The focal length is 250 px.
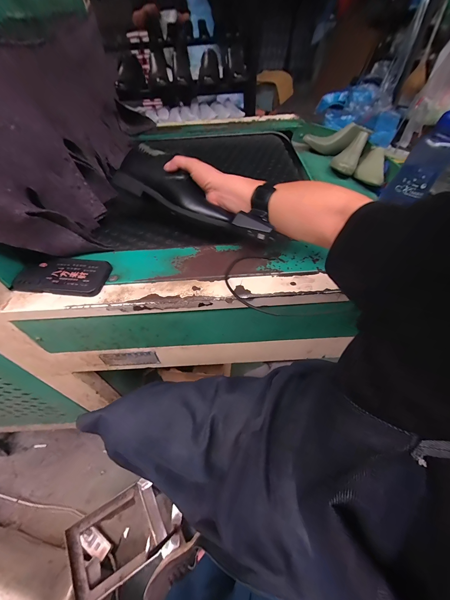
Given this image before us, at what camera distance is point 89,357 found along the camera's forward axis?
0.569 metres

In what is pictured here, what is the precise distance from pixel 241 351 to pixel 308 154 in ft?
2.648

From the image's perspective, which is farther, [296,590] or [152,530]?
[152,530]

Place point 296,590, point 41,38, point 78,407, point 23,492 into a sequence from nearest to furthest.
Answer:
1. point 296,590
2. point 41,38
3. point 78,407
4. point 23,492

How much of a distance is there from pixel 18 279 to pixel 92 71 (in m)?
0.733

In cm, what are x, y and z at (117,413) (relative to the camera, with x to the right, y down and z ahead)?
(-20.3, 21.6, 47.1)

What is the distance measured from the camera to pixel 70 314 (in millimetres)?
441

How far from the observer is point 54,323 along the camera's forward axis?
46.1 cm

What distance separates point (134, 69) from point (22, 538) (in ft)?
5.868

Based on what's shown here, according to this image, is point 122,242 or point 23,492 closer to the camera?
point 122,242

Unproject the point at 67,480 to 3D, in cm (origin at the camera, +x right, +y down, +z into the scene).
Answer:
(-65.6, 75.2, 103.5)

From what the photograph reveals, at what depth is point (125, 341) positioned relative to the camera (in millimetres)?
522

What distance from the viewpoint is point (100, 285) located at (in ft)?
1.476

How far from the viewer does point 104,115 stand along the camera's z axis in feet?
2.659

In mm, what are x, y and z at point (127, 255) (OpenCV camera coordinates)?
(-197, -90, 504)

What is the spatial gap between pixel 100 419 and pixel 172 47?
2.761 metres

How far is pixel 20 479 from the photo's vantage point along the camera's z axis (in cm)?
103.7

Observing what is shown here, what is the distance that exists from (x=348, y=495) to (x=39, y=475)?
4.600 feet

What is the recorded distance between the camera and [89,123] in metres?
0.705

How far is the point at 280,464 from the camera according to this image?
35.9cm

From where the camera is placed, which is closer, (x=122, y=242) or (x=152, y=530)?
(x=122, y=242)

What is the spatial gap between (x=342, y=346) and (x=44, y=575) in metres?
1.015

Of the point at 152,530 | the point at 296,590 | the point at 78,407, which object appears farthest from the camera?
the point at 78,407
